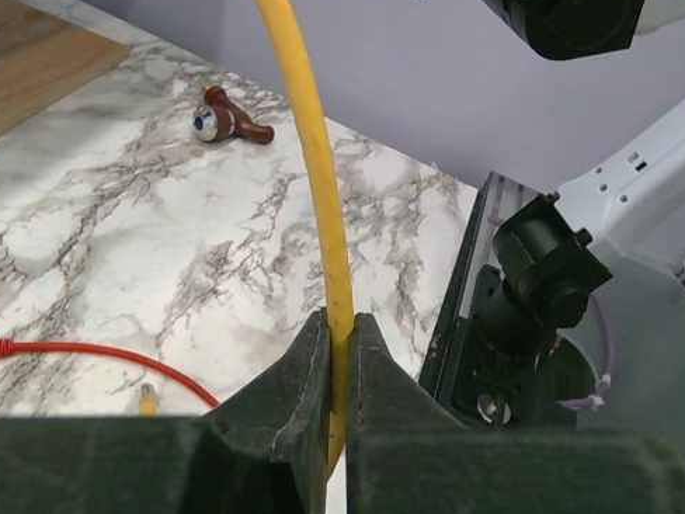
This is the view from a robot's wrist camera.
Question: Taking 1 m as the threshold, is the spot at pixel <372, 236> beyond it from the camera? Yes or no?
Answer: No

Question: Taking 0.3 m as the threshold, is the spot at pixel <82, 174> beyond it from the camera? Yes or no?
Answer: Yes

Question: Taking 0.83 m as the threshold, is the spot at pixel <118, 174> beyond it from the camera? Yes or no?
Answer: No

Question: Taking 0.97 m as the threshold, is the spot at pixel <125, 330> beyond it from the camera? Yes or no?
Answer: No

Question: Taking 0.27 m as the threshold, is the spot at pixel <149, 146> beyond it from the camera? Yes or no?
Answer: Yes

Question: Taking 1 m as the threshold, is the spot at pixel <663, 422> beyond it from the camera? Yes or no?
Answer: No

